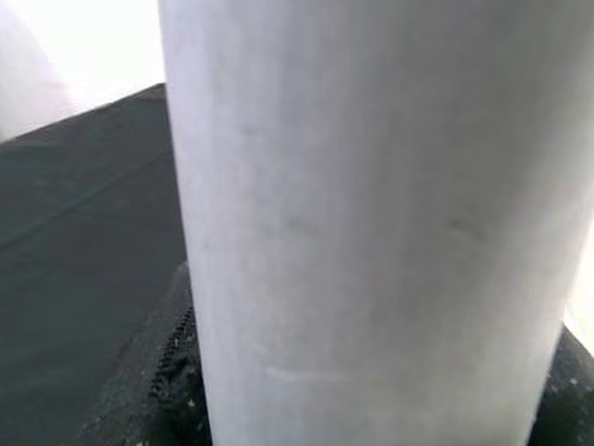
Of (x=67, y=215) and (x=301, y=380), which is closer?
(x=301, y=380)

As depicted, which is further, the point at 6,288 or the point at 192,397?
the point at 6,288

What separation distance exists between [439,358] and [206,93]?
0.124ft

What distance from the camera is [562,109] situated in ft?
0.149

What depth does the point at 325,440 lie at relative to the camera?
2.29 inches

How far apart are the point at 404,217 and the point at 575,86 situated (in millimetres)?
19

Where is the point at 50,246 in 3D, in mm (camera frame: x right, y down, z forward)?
(-187, 18, 375)

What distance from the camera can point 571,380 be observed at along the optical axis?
66 millimetres

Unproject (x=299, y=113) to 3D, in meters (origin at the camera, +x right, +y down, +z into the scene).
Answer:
(0.000, -0.010, 0.044)

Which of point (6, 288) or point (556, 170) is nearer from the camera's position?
point (556, 170)

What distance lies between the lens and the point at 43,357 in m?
0.281

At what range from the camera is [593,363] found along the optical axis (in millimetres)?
68

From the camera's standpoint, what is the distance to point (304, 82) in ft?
0.141

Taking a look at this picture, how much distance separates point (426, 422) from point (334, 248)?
25 millimetres

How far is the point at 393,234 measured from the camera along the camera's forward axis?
49 millimetres

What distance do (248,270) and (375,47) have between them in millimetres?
27

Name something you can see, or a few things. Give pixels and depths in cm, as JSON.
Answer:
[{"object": "leg", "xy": [387, 175], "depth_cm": 4.6}]

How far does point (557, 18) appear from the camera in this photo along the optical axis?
4.1cm
